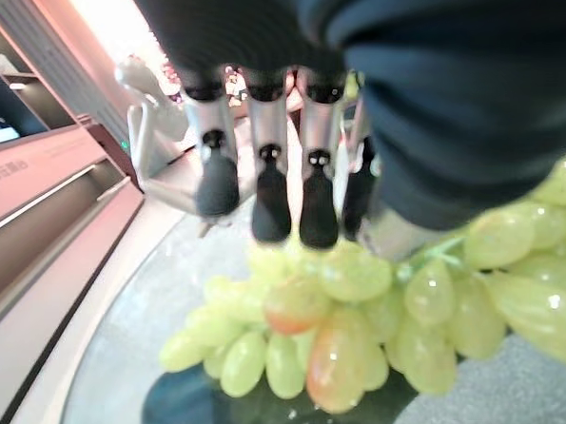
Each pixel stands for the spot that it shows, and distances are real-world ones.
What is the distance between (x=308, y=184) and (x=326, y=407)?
93 mm

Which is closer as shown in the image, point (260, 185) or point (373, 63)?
point (373, 63)

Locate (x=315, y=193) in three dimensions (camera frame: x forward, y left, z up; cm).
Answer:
(11.5, -1.3, 0.7)

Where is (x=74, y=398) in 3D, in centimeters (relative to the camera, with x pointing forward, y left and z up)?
(25.8, 18.2, -16.4)

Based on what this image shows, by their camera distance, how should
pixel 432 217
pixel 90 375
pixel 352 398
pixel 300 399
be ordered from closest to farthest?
pixel 432 217, pixel 352 398, pixel 300 399, pixel 90 375

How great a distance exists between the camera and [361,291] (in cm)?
13.0

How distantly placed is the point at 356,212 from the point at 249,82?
62mm

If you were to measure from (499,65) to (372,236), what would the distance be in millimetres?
62

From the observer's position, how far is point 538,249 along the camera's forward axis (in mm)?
129

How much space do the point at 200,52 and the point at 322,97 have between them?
0.048 meters

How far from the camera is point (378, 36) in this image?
49mm

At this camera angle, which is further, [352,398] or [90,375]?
[90,375]

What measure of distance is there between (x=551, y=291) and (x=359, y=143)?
3.33 inches

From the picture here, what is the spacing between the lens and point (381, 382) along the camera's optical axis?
0.464 ft

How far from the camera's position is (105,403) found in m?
0.242

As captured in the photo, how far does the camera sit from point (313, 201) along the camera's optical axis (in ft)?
0.372

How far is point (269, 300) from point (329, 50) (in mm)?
96

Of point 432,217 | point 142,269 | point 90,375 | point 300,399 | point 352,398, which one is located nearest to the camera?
point 432,217

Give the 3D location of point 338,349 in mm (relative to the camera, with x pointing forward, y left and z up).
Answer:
(122, -23, -58)

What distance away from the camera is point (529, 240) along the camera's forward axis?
4.87 inches

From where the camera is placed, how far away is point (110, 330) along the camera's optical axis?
0.323 m

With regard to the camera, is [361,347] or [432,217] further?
[361,347]

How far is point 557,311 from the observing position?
94 millimetres
